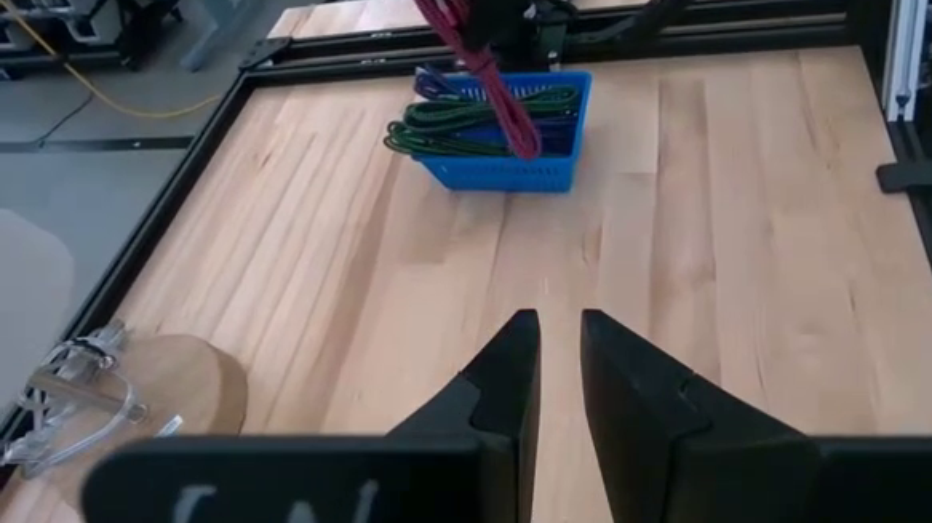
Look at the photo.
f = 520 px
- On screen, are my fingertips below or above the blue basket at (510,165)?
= below
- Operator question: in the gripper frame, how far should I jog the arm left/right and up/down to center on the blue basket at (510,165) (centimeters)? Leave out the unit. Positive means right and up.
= -1.6, -3.3
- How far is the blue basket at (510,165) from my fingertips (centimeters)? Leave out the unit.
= 35.5
